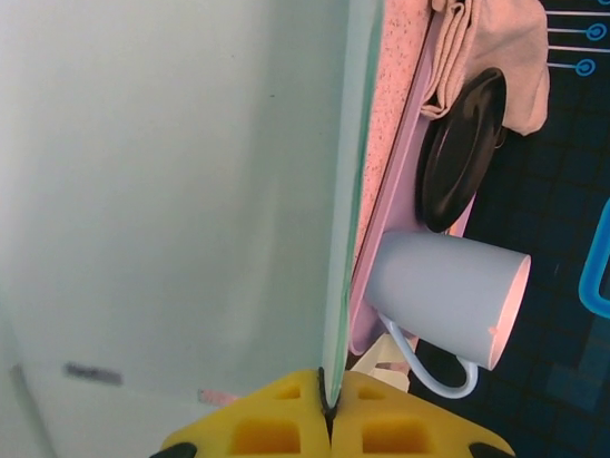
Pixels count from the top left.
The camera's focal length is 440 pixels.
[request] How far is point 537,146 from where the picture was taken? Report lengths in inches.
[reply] 18.2 in.
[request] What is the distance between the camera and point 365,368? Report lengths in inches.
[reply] 13.9 in.
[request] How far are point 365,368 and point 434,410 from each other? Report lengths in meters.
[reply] 0.298 m.
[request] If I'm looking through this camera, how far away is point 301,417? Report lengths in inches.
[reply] 2.7 in.
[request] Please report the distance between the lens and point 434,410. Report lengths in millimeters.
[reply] 69 mm.
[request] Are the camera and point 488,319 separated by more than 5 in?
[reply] Yes.
